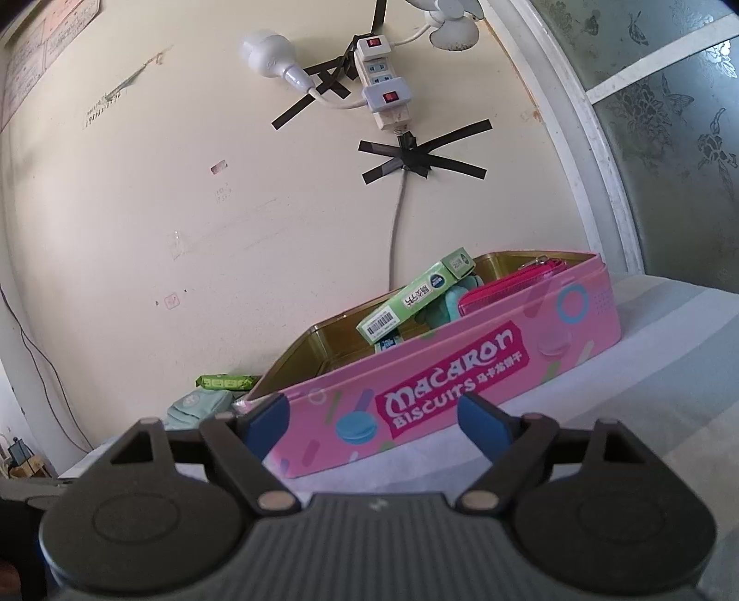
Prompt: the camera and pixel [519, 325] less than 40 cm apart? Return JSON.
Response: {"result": true}

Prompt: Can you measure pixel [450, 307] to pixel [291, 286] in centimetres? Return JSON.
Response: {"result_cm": 31.2}

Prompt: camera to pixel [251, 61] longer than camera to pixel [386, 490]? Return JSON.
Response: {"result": true}

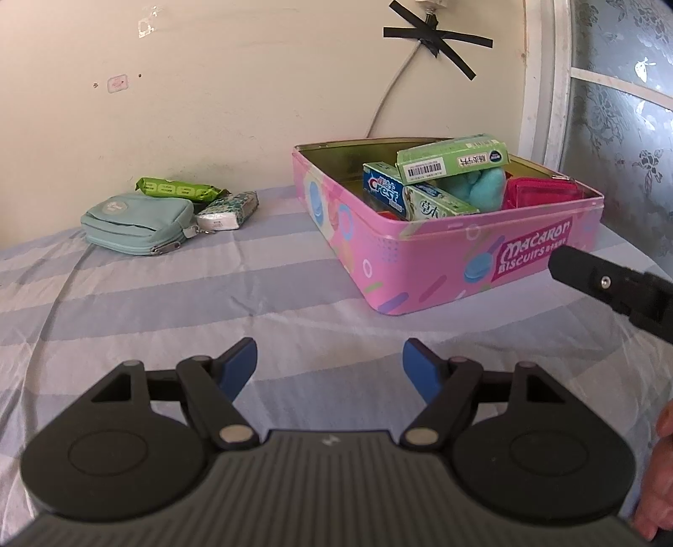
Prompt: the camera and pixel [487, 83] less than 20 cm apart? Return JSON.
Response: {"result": false}

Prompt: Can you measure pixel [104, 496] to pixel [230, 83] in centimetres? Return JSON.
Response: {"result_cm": 45.7}

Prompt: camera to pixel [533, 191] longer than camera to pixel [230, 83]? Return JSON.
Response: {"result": false}

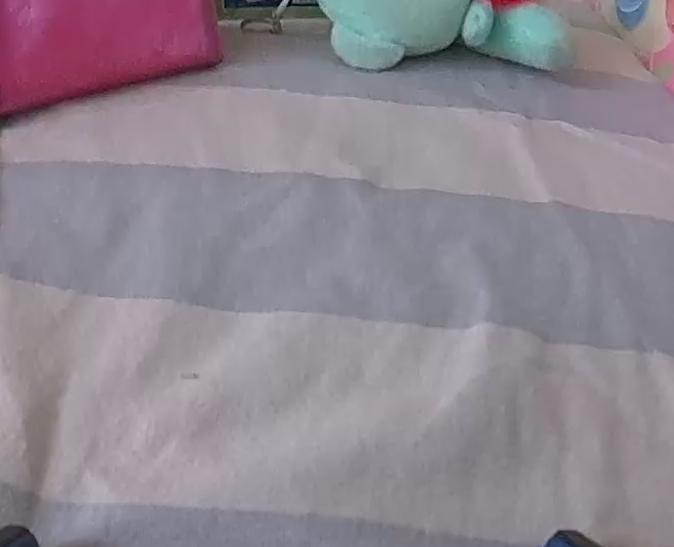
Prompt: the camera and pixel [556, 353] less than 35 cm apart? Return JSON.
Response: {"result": true}

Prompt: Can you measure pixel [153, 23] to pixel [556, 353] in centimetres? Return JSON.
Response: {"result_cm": 18.2}

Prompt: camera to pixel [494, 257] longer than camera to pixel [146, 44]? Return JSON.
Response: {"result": false}

